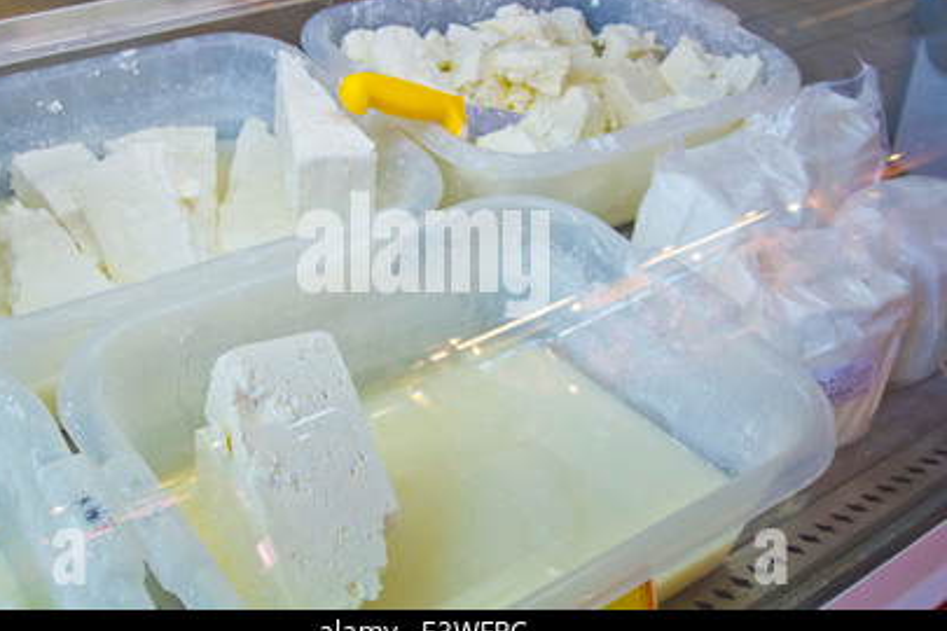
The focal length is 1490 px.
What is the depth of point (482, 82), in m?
0.955
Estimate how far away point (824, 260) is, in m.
0.804
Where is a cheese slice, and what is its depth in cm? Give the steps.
Pixel: (298, 473)
Edges: (265, 342), (330, 606)
Size in pixels = √((330 − 265)² + (606 − 342)²) = 272 px
Real size ≈ 11.9 cm
Depth = focal length × real size / size in pixels = 1490 × 11.9 / 272 = 65.2 cm
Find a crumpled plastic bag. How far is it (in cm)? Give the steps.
Pixel: (770, 169)
Edges: (632, 234), (882, 118)
Size in pixels = √((882 − 632)² + (234 − 118)²) = 276 px
Real size ≈ 16.1 cm
Depth = focal length × real size / size in pixels = 1490 × 16.1 / 276 = 86.9 cm
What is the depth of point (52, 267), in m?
0.794
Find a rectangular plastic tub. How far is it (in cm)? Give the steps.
Pixel: (464, 442)
Edges: (64, 407), (828, 421)
Size in pixels = √((828 − 64)² + (421 − 407)²) = 764 px
Real size ≈ 38.4 cm
Depth = focal length × real size / size in pixels = 1490 × 38.4 / 764 = 74.9 cm
